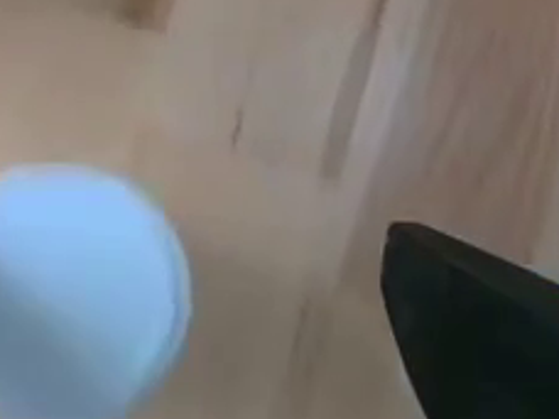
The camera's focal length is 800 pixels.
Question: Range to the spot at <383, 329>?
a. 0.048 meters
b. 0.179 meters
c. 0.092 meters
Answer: b

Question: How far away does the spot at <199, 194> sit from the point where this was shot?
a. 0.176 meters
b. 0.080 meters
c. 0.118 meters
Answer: a

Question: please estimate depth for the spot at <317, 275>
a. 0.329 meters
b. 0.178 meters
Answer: b

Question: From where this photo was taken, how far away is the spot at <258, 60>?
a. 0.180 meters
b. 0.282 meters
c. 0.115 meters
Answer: a

